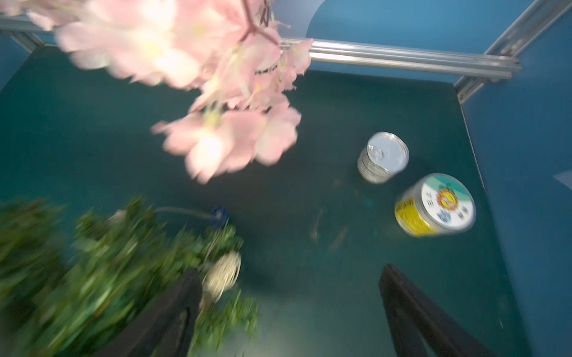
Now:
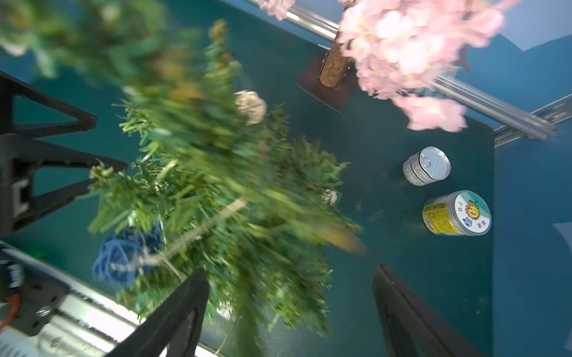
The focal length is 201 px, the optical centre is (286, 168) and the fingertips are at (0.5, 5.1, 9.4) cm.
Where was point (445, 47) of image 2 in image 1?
[181, 10]
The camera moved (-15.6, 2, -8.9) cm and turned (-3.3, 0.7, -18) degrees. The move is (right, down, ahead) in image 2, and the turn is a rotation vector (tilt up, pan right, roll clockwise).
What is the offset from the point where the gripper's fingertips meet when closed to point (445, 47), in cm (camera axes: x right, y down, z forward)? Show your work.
Same point in image 1: (181, 10)
Lens distortion: small
With the camera's turn undone = (181, 10) rotated by (3.3, -0.7, 18) degrees = (231, -38)
Disparity in x = 231 - 445 = -214 px
Pixels from centre = 231 - 286 = -55 px
Depth = (focal length * move right - pixels from centre * move ahead) / disparity = (201 * (-15.6) - (-55) * (-8.9)) / (-214) = (-3135.6 - 489.5) / (-214) = -3625.1 / (-214) = 16.9 cm
Right of the camera ~ 13.5 cm
Down from the camera ~ -9.5 cm
Offset = (right, down, depth) - fingertips = (13.5, -9.5, 16.9) - (0.5, 5.1, 9.4) = (13.0, -14.6, 7.5) cm
Is that point where the fingertips would close? no
